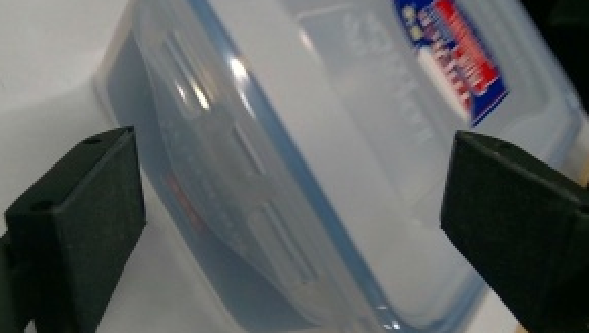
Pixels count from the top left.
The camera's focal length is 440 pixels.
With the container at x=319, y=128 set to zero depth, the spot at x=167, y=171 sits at three centimetres.
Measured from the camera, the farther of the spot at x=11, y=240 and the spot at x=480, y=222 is the spot at x=480, y=222.
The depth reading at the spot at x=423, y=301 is ten centimetres.
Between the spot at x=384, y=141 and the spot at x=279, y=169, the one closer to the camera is the spot at x=279, y=169.
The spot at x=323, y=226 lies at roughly nine centimetres from the camera.
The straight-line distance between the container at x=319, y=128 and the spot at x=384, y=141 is two centimetres.
